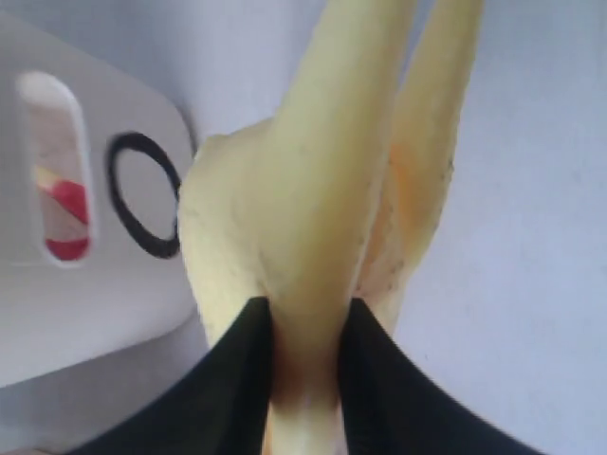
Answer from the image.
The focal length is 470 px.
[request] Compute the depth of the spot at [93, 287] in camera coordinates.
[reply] Roughly 8.1 inches
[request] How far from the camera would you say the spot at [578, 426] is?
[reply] Roughly 8.3 inches
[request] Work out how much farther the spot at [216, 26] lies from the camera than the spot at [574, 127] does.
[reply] Roughly 3.6 inches
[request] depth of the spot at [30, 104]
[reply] Roughly 7.8 inches
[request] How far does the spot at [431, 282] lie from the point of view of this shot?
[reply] Roughly 9.6 inches
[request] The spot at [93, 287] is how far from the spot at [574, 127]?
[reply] Roughly 9.1 inches
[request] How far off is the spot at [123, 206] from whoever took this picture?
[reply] Roughly 9.2 inches
